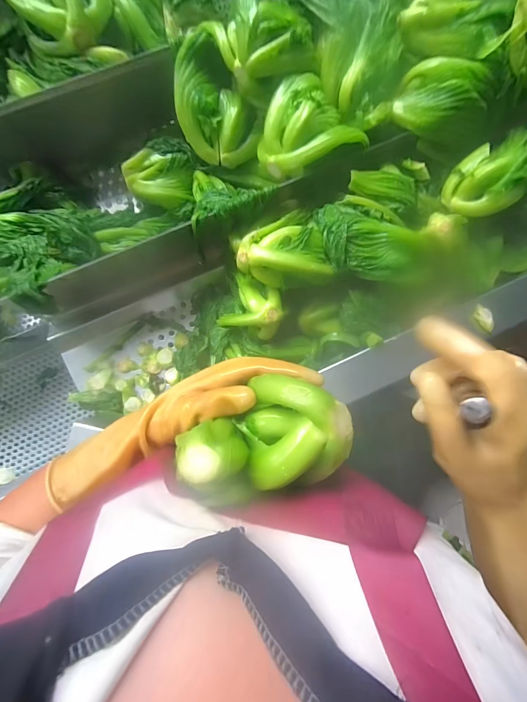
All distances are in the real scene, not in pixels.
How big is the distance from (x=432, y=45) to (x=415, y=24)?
3.7 cm

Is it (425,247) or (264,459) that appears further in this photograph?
(425,247)

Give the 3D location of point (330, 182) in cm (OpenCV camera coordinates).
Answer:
(11.3, -28.2, 54.2)

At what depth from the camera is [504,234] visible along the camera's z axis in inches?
20.43

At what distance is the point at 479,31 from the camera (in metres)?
0.44

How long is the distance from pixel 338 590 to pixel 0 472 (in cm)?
73.6

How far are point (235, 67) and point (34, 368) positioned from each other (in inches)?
25.56

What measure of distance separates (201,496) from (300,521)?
7.2 cm

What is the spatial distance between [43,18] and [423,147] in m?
0.58

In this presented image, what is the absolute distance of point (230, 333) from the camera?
0.51 metres

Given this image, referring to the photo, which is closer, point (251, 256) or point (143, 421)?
point (143, 421)

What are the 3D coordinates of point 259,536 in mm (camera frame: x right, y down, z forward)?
(-3, 119, 208)

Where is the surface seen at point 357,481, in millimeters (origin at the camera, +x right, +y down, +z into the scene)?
(79, 109, 270)

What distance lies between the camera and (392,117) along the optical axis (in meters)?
0.48

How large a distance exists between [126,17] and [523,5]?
0.56 m

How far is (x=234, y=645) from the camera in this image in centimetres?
17.0

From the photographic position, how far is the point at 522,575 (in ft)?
0.79

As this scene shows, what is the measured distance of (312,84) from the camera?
467 mm

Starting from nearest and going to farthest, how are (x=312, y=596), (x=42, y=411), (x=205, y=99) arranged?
(x=312, y=596)
(x=205, y=99)
(x=42, y=411)

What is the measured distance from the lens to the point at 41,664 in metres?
0.15

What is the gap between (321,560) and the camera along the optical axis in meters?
0.20

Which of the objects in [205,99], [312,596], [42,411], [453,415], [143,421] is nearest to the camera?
[312,596]

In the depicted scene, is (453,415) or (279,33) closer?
(453,415)
